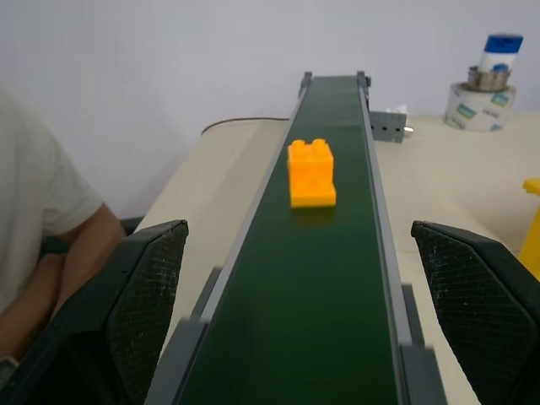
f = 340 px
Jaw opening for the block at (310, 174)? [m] 0.029m
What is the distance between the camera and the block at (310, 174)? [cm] 21.5cm
